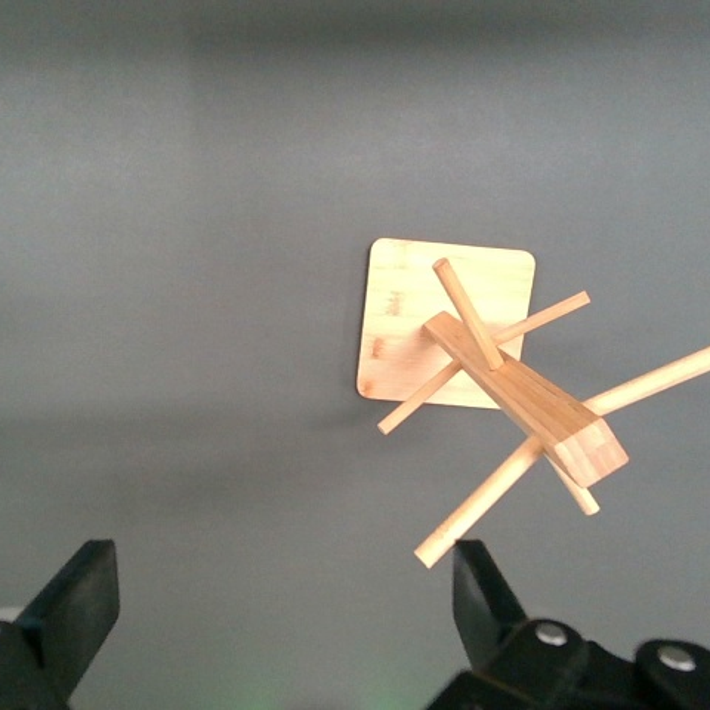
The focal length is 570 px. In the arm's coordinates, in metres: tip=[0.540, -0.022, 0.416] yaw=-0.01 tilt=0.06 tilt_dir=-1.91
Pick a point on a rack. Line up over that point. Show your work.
Rack: pixel (500, 377)
Spot straight below the gripper: (304, 344)
Error right in the image ≈ 0.124 m
Error up in the image ≈ 0.015 m (measured in the arm's xy plane; from this camera angle, the point appears below the landing spot)
Image right, in the arm's axes = (cos(yaw), sin(yaw)) = (cos(-0.01), sin(-0.01)) = (1.000, -0.010)
Image up, in the arm's axes = (-sin(yaw), cos(yaw)) = (0.010, 1.000)
Move = error right × image right + error up × image up = 0.124 × (1.000, -0.010) + 0.015 × (0.010, 1.000) = (0.124, 0.014) m
New position = tip + move = (0.540, -0.022) + (0.124, 0.014) = (0.664, -0.008) m
Distance to move = √(0.124² + 0.014²) = 0.125 m
Already lined up (within 0.02 m)? 0.125 ≥ 0.02, so no
